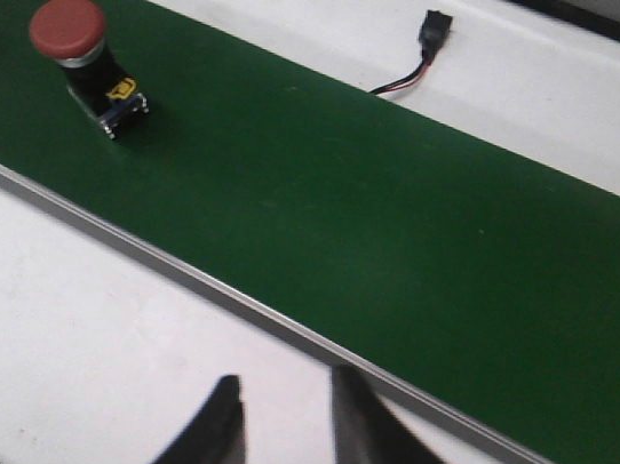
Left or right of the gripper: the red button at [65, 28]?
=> left
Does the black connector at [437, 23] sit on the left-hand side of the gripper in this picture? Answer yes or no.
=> no
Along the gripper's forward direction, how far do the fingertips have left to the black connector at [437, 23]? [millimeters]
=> 362
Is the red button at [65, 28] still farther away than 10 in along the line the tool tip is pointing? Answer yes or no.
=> no
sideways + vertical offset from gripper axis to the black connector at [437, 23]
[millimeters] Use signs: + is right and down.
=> 110, -88
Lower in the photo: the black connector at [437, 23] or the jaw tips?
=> the jaw tips
